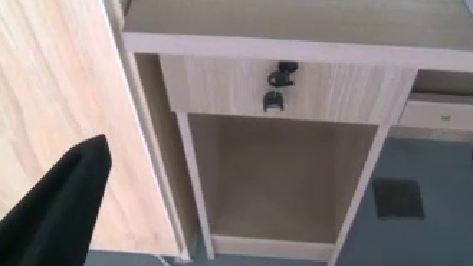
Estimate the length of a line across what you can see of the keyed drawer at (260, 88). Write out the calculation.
True size ≈ 28.4 cm
Edge pixels: (166, 84), (404, 96)
Apparent size = √((404 - 166)² + (96 - 84)²) = 238 px
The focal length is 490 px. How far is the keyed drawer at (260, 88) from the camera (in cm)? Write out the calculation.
Depth = focal length × true size / apparent size = 490 × 28.4 / 238 = 58.5 cm
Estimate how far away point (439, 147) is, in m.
1.300
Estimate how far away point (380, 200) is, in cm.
121.2
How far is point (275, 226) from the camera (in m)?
1.035
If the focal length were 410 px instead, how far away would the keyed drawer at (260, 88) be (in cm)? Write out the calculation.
Depth = focal length × true size / apparent size = 410 × 28.4 / 238 = 48.9 cm
